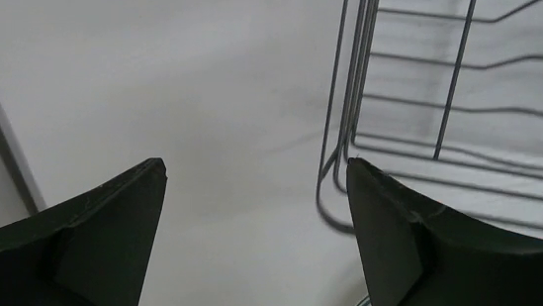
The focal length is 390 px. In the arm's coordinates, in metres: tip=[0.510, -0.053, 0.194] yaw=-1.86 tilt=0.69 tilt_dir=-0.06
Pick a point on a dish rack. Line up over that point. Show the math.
Dish rack: pixel (443, 62)
Where the gripper would land: (300, 97)
Error right in the picture ≈ 0.107 m
Error up in the picture ≈ 0.028 m
Picture right, in the arm's axes = (cos(yaw), sin(yaw)) = (cos(-1.86), sin(-1.86)) = (-0.285, -0.958)
Picture up, in the arm's axes = (-sin(yaw), cos(yaw)) = (0.958, -0.285)
Move = error right × picture right + error up × picture up = 0.107 × (-0.285, -0.958) + 0.028 × (0.958, -0.285) = (-0.004, -0.110) m
New position = tip + move = (0.510, -0.053) + (-0.004, -0.110) = (0.506, -0.163) m
Distance to move = √((-0.004)² + (-0.110)²) = 0.110 m
Lined up before the move (within 0.02 m)? 0.110 ≥ 0.02, so no
